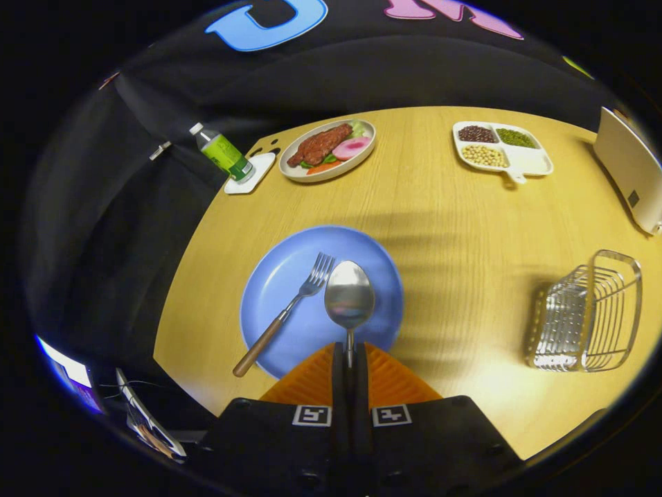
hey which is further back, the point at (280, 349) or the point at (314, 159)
The farther one is the point at (314, 159).
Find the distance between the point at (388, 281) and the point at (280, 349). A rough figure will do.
They're about 0.16 metres apart.
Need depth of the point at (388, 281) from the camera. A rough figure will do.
Estimated at 0.22 metres.
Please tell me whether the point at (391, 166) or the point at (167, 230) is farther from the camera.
The point at (167, 230) is deeper.
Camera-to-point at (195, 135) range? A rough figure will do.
Depth: 0.38 metres.
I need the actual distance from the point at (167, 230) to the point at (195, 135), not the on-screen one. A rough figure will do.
0.54 metres
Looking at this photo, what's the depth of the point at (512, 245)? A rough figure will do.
Around 0.19 metres.
